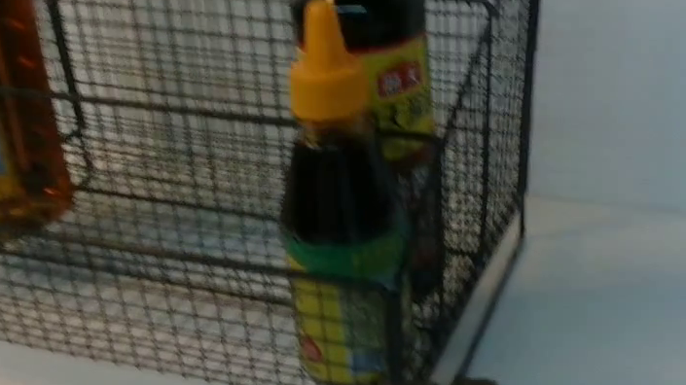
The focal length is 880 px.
[request] Estimate the camera's range to the spot at pixel <302, 73>.
1) 74.0 centimetres
2) 35.7 centimetres
[reply] 2)
[request] What's the range from the camera to the spot at pixel <342, 71>?
1) 16.1 centimetres
2) 3.4 centimetres
3) 35.4 centimetres
4) 7.4 centimetres
[reply] 3)
[request] please estimate depth for the spot at pixel <401, 254>
1) 37.9 centimetres
2) 158.8 centimetres
3) 77.5 centimetres
4) 18.5 centimetres
[reply] 1)
[request] Tell me how far into the scene the spot at pixel <570, 40> sits, measured from the camera.
1) 97.0 centimetres
2) 57.7 centimetres
[reply] 2)
[request] Under 20 centimetres from the camera, the spot at pixel <306, 134>?
1) No
2) Yes
[reply] 1)
[request] Camera distance of the spot at pixel <27, 312>?
1) 122.1 centimetres
2) 56.4 centimetres
3) 26.1 centimetres
4) 12.1 centimetres
[reply] 2)
[request] Check whether the distance from the camera to the spot at pixel <254, 149> is below 30 centimetres.
1) No
2) Yes
[reply] 1)
